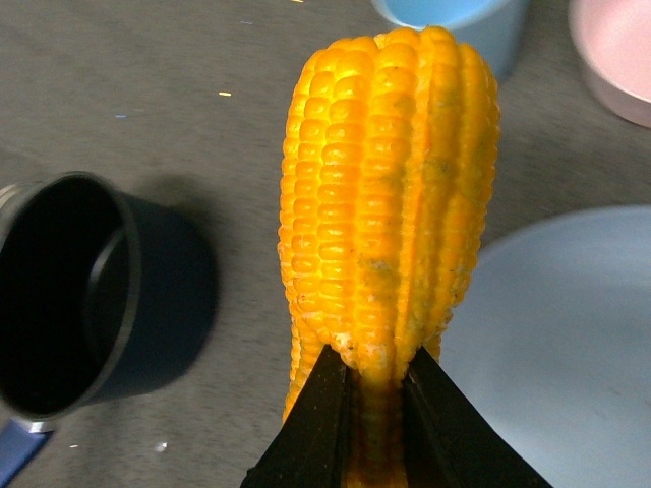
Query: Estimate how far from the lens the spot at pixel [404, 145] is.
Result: 8.2 centimetres
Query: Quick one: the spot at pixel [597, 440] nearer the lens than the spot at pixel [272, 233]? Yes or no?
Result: yes
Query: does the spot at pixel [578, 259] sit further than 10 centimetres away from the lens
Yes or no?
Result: yes
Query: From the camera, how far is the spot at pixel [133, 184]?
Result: 37.8 centimetres
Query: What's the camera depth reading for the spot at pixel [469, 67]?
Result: 8.5 centimetres
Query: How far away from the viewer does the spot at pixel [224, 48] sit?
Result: 35.7 centimetres
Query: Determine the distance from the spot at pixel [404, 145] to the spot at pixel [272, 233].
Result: 22.7 centimetres
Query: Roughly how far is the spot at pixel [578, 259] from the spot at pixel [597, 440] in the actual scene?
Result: 8.8 centimetres
